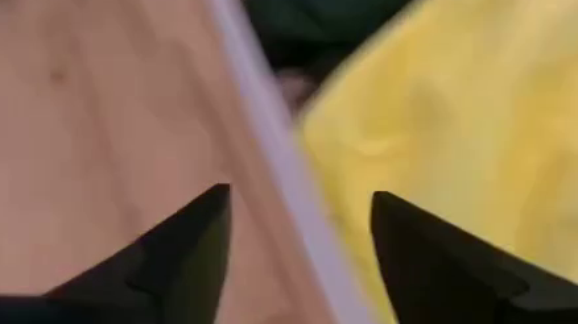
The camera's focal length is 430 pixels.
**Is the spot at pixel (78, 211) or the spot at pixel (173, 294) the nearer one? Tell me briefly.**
I'd say the spot at pixel (173, 294).

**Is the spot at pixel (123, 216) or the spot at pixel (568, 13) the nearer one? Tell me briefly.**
I'd say the spot at pixel (568, 13).

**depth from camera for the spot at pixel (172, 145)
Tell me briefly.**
Maybe 41.2cm.

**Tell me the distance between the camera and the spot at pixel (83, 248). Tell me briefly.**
It's roughly 37.7cm from the lens.

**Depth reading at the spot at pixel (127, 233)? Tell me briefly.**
Approximately 38.4cm.

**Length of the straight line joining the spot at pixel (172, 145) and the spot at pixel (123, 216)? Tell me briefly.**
That's roughly 8.0cm.

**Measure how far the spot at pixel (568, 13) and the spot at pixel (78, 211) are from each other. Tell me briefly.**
Roughly 38.6cm in a straight line.

